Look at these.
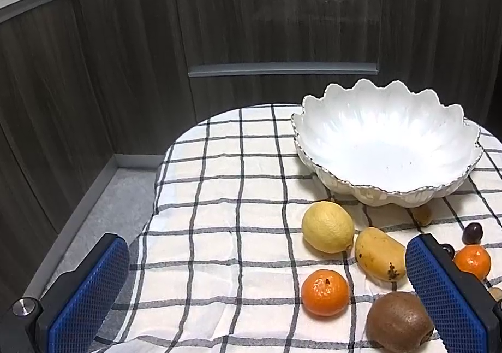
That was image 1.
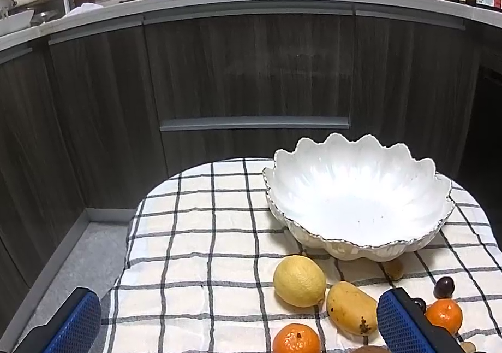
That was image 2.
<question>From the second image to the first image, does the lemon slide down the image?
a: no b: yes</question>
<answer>a</answer>
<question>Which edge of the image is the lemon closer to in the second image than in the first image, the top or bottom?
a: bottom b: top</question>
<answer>a</answer>
